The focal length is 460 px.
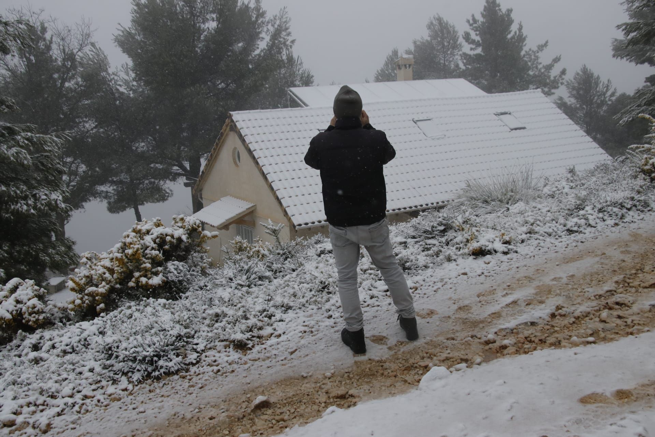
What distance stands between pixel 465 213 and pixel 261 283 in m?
3.14

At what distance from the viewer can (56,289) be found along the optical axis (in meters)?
20.6

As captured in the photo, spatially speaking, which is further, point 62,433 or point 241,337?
point 241,337

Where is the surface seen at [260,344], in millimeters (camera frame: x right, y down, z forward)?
(-587, 1110, 4035)

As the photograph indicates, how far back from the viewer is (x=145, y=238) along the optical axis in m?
5.98

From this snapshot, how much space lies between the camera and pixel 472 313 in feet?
13.2

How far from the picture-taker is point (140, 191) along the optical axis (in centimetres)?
2556

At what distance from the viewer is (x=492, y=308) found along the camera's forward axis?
13.2 ft

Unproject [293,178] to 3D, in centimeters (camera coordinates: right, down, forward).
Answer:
(-84, -101, 1150)

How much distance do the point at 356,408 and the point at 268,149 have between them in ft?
33.0

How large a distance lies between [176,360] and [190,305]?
114 centimetres

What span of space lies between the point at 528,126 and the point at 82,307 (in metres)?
14.3

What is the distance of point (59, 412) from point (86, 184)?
77.2ft

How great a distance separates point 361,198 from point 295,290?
73.2 inches

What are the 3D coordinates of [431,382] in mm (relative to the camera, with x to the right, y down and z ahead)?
(659, 1042, 2918)

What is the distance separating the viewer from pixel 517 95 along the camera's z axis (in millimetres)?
16891

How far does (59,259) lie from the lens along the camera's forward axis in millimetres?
12086

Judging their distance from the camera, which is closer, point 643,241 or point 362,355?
point 362,355

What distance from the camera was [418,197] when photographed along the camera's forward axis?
11414 millimetres

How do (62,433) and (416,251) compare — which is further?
(416,251)

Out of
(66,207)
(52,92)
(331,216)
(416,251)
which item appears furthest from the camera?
(52,92)

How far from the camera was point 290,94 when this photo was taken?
23750 millimetres

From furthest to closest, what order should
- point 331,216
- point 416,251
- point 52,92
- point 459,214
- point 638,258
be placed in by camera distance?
point 52,92 → point 459,214 → point 416,251 → point 638,258 → point 331,216
